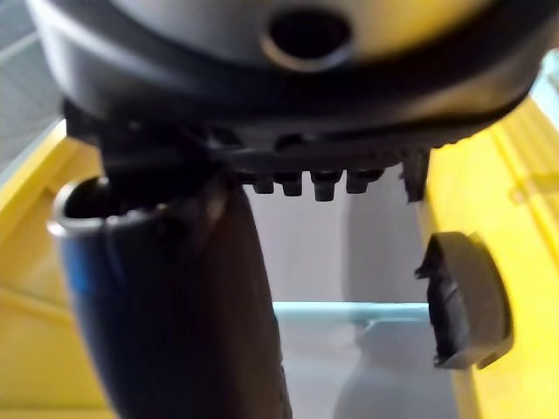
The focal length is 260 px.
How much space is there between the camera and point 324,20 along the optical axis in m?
0.043

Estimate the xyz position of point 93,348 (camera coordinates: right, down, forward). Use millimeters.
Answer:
(-41, 29, 55)

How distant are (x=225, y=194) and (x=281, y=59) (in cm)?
2.8

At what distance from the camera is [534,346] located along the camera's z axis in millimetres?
160

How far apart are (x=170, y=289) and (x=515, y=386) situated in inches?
10.33

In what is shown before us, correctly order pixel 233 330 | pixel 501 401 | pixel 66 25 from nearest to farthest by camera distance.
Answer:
pixel 66 25 < pixel 233 330 < pixel 501 401

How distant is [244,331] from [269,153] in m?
0.043

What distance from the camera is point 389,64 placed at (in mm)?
42

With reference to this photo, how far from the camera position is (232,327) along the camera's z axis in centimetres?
6.1

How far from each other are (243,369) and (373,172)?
7.2 cm

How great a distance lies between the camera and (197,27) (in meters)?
0.043

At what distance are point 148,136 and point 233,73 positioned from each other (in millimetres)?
21

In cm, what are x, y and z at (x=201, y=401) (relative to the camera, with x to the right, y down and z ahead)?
(-1.9, 4.4, 6.1)

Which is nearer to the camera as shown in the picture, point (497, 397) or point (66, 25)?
point (66, 25)

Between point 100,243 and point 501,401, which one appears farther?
point 501,401

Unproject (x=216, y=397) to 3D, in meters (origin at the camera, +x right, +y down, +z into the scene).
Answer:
(-0.016, 0.043, 0.062)

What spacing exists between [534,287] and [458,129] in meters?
0.179

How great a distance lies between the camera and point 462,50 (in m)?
0.040

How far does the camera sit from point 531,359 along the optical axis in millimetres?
164

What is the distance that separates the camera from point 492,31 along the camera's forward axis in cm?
3.9

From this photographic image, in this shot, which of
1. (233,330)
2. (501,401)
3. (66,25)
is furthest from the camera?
(501,401)

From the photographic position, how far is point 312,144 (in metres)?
0.054

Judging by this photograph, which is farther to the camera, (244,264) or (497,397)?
(497,397)
